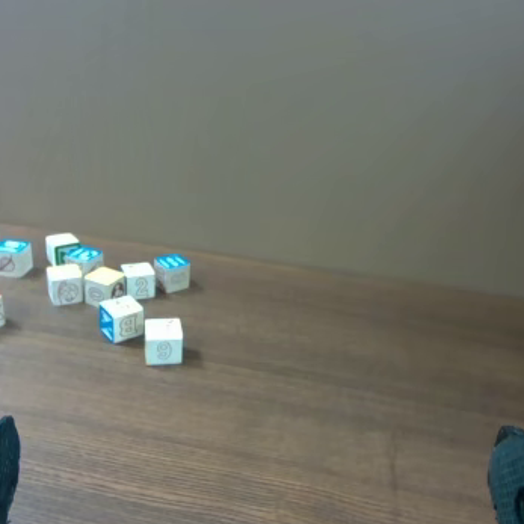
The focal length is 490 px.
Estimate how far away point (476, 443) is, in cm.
37.1
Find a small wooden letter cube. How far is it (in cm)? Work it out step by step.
Position in the image: (163, 329)
Edge pixels: (163, 319), (163, 364)
Size in pixels = 364 - 319 = 45 px
Real size: about 3.8 cm
Depth = focal length * real size / size in pixels = 490 * 3.8 / 45 = 41.4 cm
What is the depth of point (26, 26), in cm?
56.2
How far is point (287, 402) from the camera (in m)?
0.391
